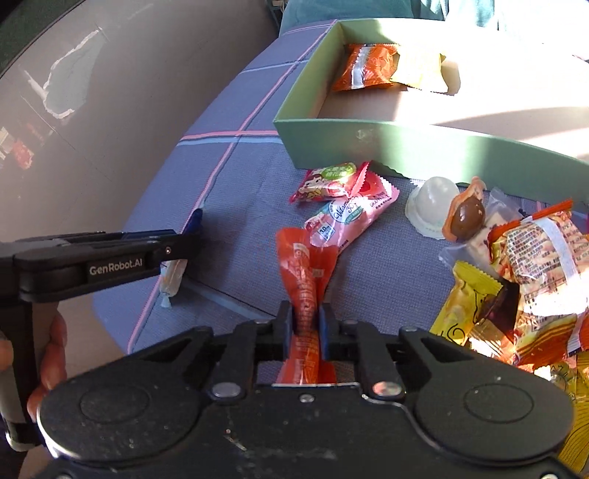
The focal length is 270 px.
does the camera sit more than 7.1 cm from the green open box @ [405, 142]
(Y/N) Y
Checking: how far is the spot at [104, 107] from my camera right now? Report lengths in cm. 56.4
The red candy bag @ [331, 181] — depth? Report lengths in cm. 20.6
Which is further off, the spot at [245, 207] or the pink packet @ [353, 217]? spot at [245, 207]
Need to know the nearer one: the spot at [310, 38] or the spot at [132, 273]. spot at [132, 273]
